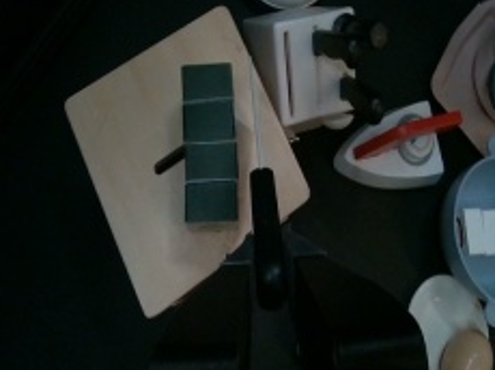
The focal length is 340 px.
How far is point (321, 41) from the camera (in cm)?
25.9
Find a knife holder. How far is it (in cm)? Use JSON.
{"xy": [310, 59], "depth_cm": 27.6}
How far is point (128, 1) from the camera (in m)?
0.39
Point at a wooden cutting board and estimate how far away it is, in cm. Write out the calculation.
Position in the image: (125, 134)
Edge pixels: (99, 200), (275, 120)
Size in the image = √((275 − 99)² + (200 − 120)²) = 193 px
Actual size ≈ 14.4 cm
Depth = focal length × actual size ÷ size in the image = 340 × 14.4 ÷ 193 = 25.4 cm
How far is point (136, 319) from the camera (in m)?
0.35
